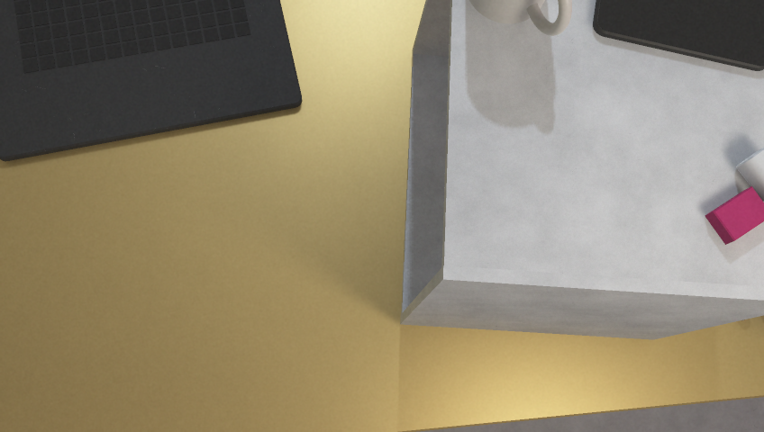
How far does the camera sit from the block at (737, 215)?
[A] 98 millimetres
[B] 602 millimetres
[C] 180 millimetres
[D] 329 millimetres
B
Range to the point at (546, 314)?
[A] 276 millimetres
[B] 451 millimetres
[C] 1207 millimetres
[D] 738 millimetres
D
Report the depth value at the point at (695, 427).
[A] 1796 millimetres
[B] 4364 millimetres
[C] 2800 millimetres
[D] 6801 millimetres
A
Looking at this photo, what's the depth of the point at (730, 314)?
[A] 680 millimetres
[B] 338 millimetres
A
